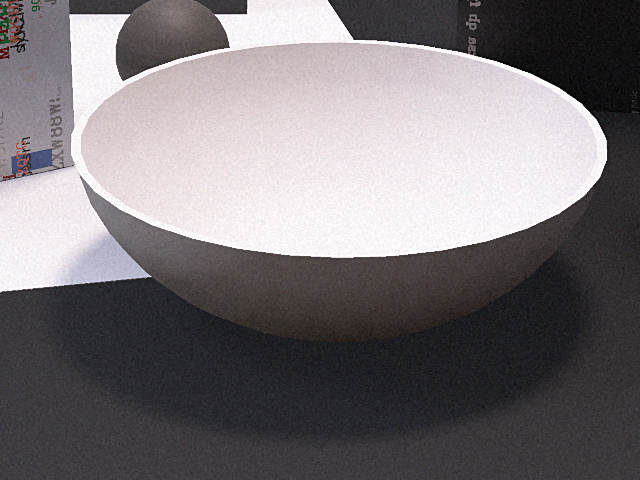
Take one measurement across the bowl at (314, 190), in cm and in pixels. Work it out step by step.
Actual size ~ 15.1 cm
Endpoints: (85, 190), (593, 190)
Size in pixels = 593 - 85 = 508 px
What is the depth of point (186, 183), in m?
0.754
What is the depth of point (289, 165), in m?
0.774
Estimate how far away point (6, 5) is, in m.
0.772
